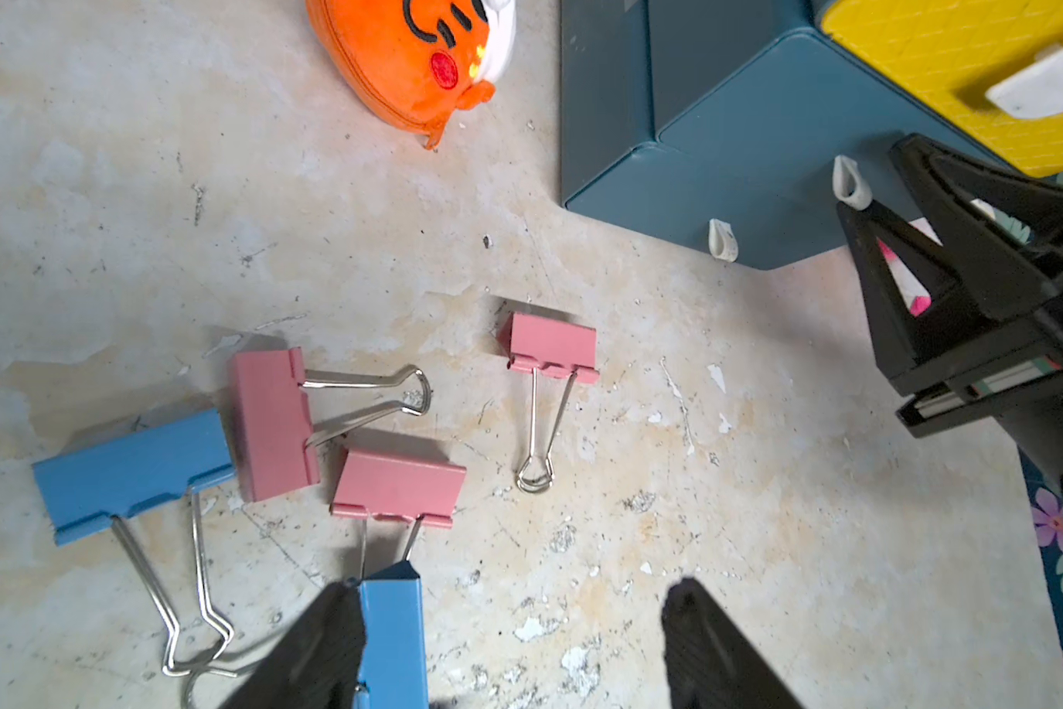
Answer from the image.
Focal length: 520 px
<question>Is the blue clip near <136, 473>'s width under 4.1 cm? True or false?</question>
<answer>True.</answer>
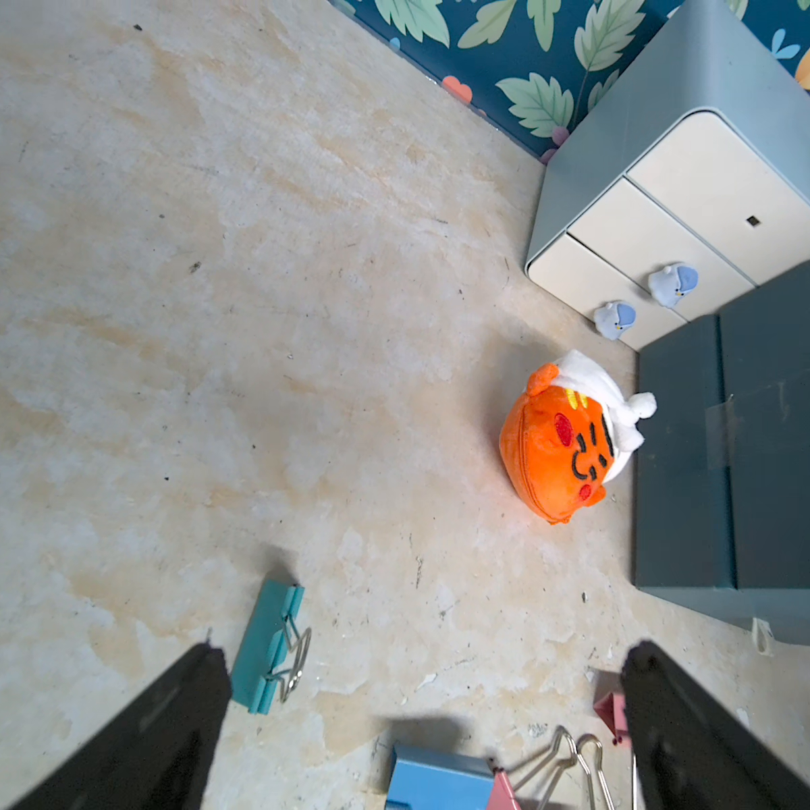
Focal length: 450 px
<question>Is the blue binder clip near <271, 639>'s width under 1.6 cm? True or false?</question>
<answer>False.</answer>
